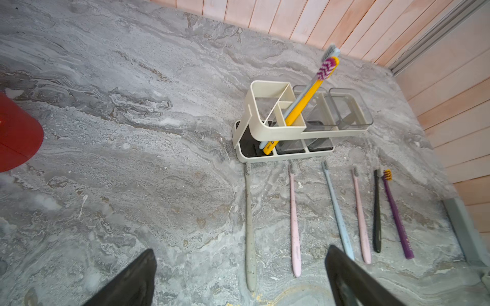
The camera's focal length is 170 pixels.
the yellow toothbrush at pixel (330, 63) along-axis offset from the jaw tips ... 0.145 meters
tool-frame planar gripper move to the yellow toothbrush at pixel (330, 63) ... Right 0.098 meters, then up 0.089 meters
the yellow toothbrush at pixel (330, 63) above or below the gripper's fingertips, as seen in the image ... Above
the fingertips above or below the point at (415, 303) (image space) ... Above
